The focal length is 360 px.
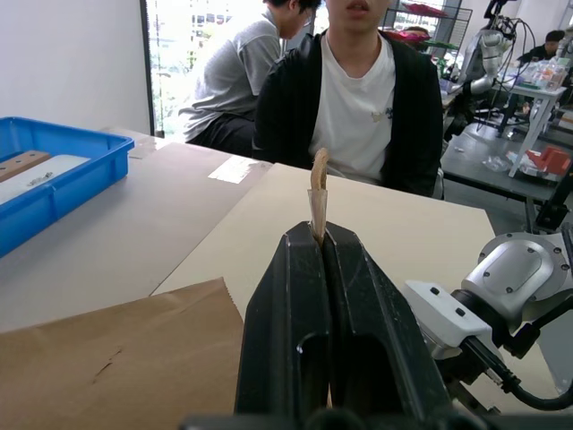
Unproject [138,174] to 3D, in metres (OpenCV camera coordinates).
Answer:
(-0.256, -0.075, 0.614)

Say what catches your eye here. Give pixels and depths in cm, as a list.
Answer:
- seated person (359,107): 87.9 cm

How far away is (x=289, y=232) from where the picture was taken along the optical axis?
0.275 feet

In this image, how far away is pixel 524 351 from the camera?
0.260 metres

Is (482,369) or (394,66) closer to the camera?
(482,369)

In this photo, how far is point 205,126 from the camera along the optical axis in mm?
1363

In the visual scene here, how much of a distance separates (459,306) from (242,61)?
117.3 centimetres

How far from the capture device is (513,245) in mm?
270

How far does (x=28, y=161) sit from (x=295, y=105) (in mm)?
594

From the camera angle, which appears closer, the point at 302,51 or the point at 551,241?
the point at 551,241

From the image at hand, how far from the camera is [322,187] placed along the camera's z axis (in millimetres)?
99

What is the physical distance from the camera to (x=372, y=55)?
851mm

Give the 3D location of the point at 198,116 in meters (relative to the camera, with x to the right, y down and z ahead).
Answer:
(-0.339, -0.388, 1.368)

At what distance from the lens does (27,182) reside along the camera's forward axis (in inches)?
18.47

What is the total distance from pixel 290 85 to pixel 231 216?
1.635ft

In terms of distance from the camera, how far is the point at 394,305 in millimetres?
65

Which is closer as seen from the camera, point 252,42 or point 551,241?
point 551,241

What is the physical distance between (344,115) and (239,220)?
0.502 m
